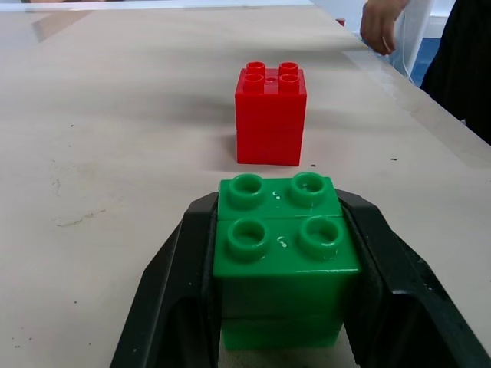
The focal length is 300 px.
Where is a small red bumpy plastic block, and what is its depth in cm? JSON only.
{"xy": [270, 95], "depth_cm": 13.6}
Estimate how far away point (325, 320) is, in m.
0.07
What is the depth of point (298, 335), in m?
0.08
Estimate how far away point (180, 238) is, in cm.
7.0
